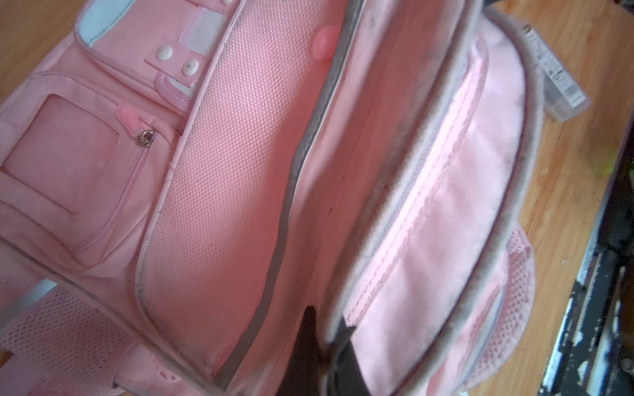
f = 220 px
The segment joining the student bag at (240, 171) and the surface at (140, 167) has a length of 8.4 centimetres.
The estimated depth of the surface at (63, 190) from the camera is 15.8 centimetres.
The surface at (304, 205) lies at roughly 9.9 centimetres from the camera.
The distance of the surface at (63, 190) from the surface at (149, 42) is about 12.0 centimetres.
